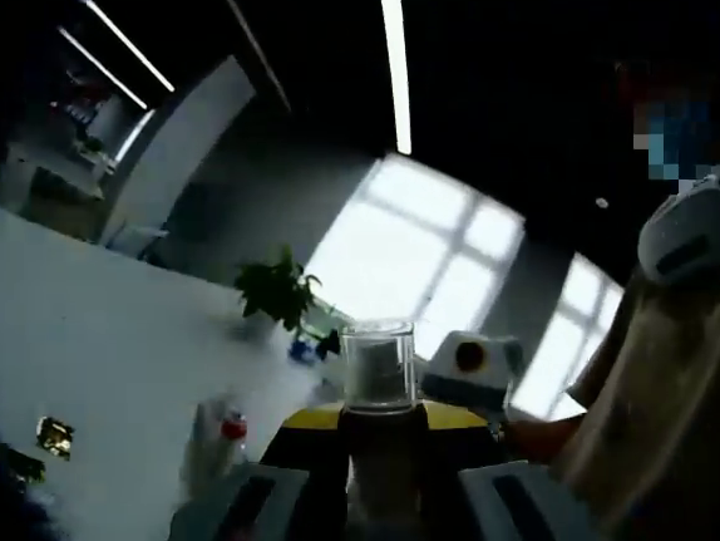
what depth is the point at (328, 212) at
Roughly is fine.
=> 107 in
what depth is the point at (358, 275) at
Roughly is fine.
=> 101 in
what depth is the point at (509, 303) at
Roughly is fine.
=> 87 in
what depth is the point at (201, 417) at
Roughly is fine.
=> 8 in
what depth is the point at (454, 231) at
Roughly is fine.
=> 98 in
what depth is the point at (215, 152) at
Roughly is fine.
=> 120 in
